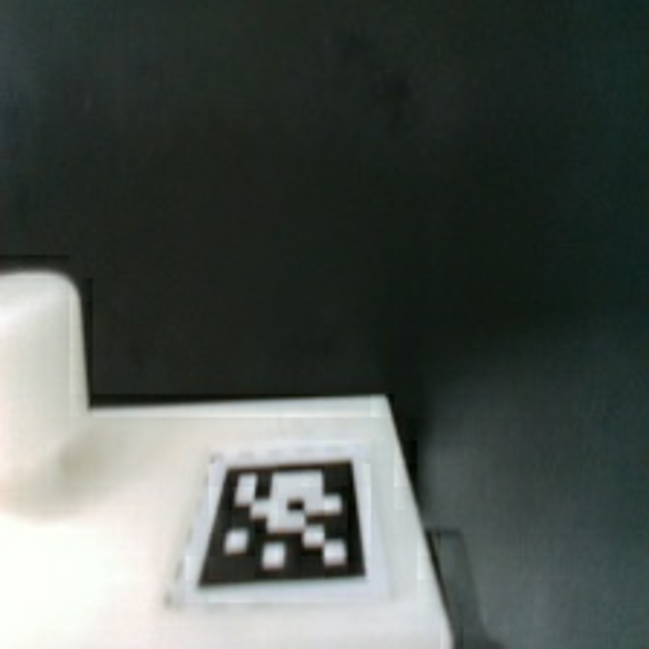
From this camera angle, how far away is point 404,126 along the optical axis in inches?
3.78

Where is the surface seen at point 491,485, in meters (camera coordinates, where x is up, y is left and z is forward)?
(-0.022, -0.038, 0.108)

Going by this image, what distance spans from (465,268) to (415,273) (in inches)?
0.43

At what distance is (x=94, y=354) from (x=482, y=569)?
3.70 inches

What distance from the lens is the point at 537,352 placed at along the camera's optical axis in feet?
0.340

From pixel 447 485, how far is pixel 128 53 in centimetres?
8.7

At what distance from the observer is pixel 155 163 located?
0.096m

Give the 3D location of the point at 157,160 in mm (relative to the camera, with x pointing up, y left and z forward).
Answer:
(19, 36, 96)

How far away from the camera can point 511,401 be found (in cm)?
10.5

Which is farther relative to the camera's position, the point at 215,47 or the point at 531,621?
the point at 531,621

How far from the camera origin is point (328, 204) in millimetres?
98

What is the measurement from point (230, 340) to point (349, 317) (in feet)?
0.087

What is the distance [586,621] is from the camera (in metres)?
0.114

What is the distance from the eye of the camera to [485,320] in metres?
0.102

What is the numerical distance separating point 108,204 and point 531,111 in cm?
9.0

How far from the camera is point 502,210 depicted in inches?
3.90

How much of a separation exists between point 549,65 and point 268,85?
58 mm

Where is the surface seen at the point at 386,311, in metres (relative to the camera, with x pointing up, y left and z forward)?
(0.001, -0.013, 0.102)

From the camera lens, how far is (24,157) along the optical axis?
95mm
